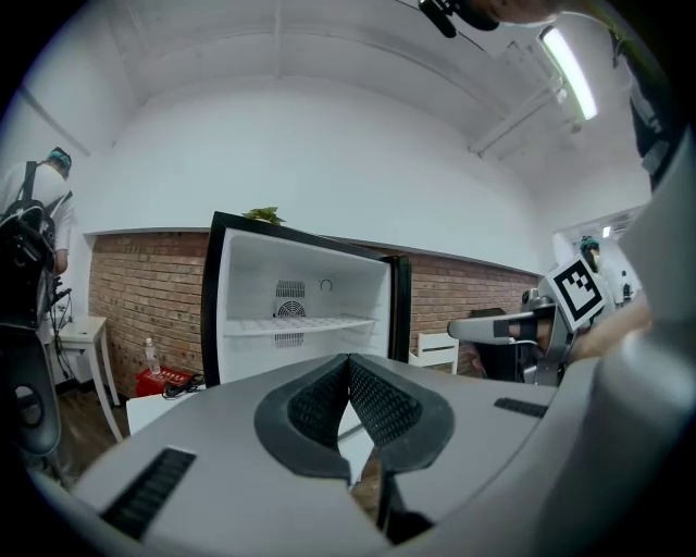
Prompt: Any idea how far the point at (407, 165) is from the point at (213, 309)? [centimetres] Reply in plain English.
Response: Just about 142 cm.

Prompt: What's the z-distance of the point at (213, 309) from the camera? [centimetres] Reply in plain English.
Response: I'd say 18 cm.

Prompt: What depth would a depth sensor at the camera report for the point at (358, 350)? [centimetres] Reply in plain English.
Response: 47 cm or so.

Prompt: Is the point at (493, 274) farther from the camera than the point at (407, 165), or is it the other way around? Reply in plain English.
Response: The farther one is the point at (493, 274).

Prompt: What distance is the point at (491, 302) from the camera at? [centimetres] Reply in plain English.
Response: Roughly 134 cm.

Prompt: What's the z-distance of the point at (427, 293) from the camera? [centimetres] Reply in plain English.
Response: Estimated at 113 cm.

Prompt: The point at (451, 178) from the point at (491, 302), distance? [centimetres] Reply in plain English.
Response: My estimate is 127 cm.

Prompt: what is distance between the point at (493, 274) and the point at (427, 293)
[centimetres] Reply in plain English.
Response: My estimate is 98 cm.

